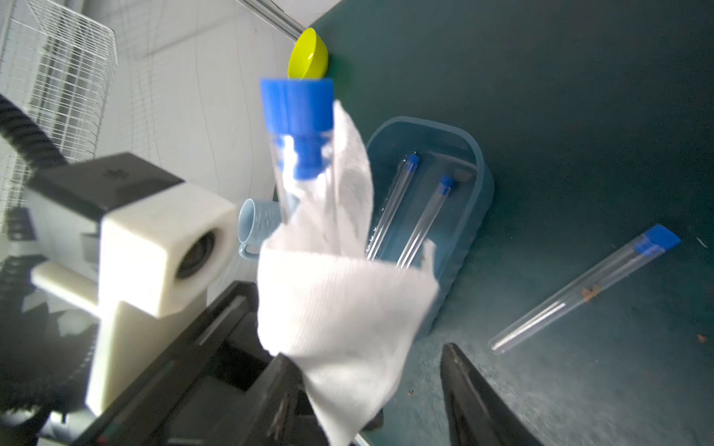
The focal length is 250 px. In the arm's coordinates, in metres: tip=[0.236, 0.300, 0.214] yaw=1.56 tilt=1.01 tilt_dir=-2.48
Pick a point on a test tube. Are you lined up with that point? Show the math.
Test tube: pixel (658, 240)
Where the gripper would land if lowered straight down: (520, 320)
Gap right in the image ~ 0.096 m
Gap up in the image ~ 0.058 m
Image right, in the arm's axes = (cos(yaw), sin(yaw)) = (cos(1.56), sin(1.56)) = (0.011, 1.000)
Image up, in the arm's axes = (-sin(yaw), cos(yaw)) = (-1.000, 0.011)
Move = gap right * image right + gap up * image up = 0.096 * (0.011, 1.000) + 0.058 * (-1.000, 0.011) = (-0.057, 0.097) m
Goal = tip + move = (0.236, 0.300) + (-0.057, 0.097) = (0.179, 0.397) m
Length of the move = sqrt((-0.057)**2 + 0.097**2) = 0.113 m
Lined up (within 0.02 m)? 0.113 >= 0.02, so no
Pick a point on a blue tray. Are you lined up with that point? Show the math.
Blue tray: pixel (447, 149)
Where the gripper would land if lowered straight down: (520, 320)
Gap right in the image ~ -0.052 m
Gap up in the image ~ 0.180 m
Image right, in the arm's axes = (cos(yaw), sin(yaw)) = (cos(1.56), sin(1.56)) = (0.011, 1.000)
Image up, in the arm's axes = (-sin(yaw), cos(yaw)) = (-1.000, 0.011)
Move = gap right * image right + gap up * image up = -0.052 * (0.011, 1.000) + 0.180 * (-1.000, 0.011) = (-0.181, -0.050) m
Goal = tip + move = (0.236, 0.300) + (-0.181, -0.050) = (0.055, 0.250) m
Length of the move = sqrt((-0.181)**2 + (-0.050)**2) = 0.188 m
Lined up (within 0.02 m)? 0.188 >= 0.02, so no
